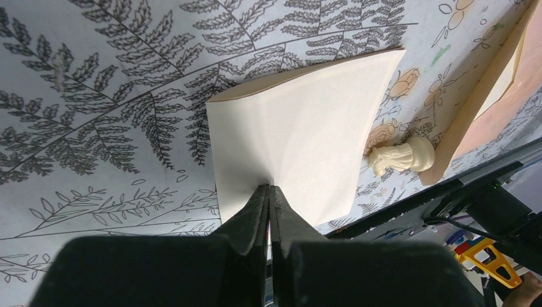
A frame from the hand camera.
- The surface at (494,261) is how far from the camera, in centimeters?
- 79.0 cm.
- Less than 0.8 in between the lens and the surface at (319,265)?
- No.
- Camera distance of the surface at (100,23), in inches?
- 2.6 in.
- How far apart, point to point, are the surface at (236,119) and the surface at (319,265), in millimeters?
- 80 mm.
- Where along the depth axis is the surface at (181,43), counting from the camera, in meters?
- 0.078 m.
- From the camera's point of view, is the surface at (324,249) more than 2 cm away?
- Yes.
